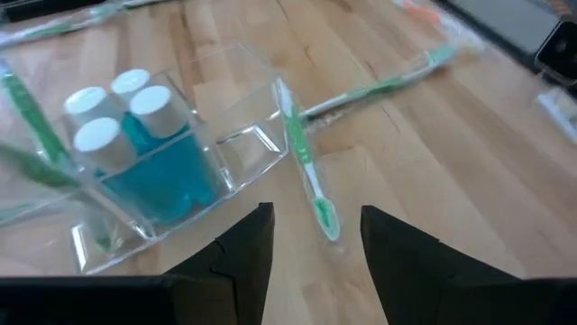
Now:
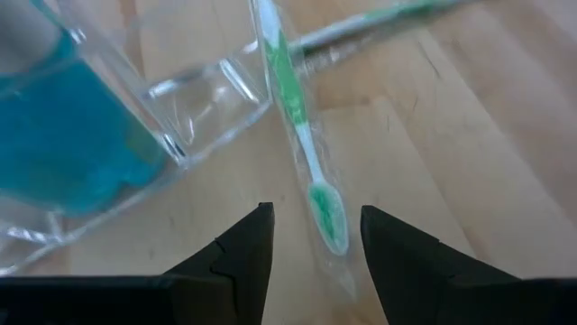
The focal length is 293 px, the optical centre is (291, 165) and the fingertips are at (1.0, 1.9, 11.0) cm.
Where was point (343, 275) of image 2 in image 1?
[337, 253]
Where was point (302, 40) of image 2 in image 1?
[307, 111]
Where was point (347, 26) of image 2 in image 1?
[335, 101]
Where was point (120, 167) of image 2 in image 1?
[195, 192]
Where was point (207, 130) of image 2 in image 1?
[247, 169]
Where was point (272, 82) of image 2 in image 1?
[288, 138]
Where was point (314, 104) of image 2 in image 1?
[316, 151]
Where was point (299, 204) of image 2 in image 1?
[307, 211]
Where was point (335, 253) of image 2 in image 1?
[331, 238]
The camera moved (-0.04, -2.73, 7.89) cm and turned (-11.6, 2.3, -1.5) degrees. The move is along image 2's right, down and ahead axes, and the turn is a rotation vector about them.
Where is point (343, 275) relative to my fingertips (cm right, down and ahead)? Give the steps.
In image 1: (337, 253)
Lens distortion: small
Corrected for the turn = (337, 253) rotated by (11.6, -2.3, 1.5) degrees = (322, 192)
Disparity in y = 192 - 275 = -83 px
Pixels from centre = 192 - 165 = 27 px
Depth = (focal length × move down - pixels from centre × move ahead) / disparity = (293 × (-2.73) - 27 × 7.89) / (-83) = (-799.89 - 213.03) / (-83) = -1012.92 / (-83) = 12.2 cm
Right of the camera = (x - centre x) × depth / focal length = (343 - 291) × 12.2 / 293 = 2.2 cm
Down from the camera = (y - centre y) × depth / focal length = (275 - 165) × 12.2 / 293 = 4.6 cm
From the fingertips = (right, down, depth) - fingertips = (2.2, 4.6, 12.2) - (1.0, 1.9, 11.0) = (1.2, 2.7, 1.2) cm
Between the fingers? no
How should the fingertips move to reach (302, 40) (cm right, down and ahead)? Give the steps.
In image 1: (307, 111)
Lens distortion: small
Corrected for the turn = (307, 111) rotated by (11.6, -2.3, 1.5) degrees = (298, 47)
Disparity in y = 47 - 40 = 7 px, too small to triangulate
Estimated depth ≈ 17.4 cm
Right of the camera = (x - centre x) × depth / focal length = (302 - 291) × 17.4 / 293 = 0.7 cm
Down from the camera = (y - centre y) × depth / focal length = (40 - 165) × 17.4 / 293 = -7.4 cm
From the fingertips = (right, down, depth) - fingertips = (0.7, -7.4, 17.4) - (1.0, 1.9, 11.0) = (-0.3, -9.3, 6.4) cm
Between the fingers? no
